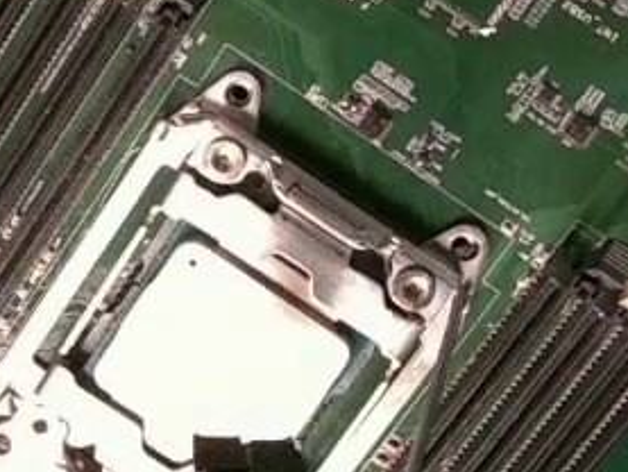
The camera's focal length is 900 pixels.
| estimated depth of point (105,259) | 18.8 centimeters. |
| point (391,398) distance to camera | 19.8 centimeters. |
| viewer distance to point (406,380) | 19.7 centimeters. |
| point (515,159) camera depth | 18.7 centimeters. |
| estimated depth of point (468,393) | 19.4 centimeters. |
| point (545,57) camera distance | 18.3 centimeters. |
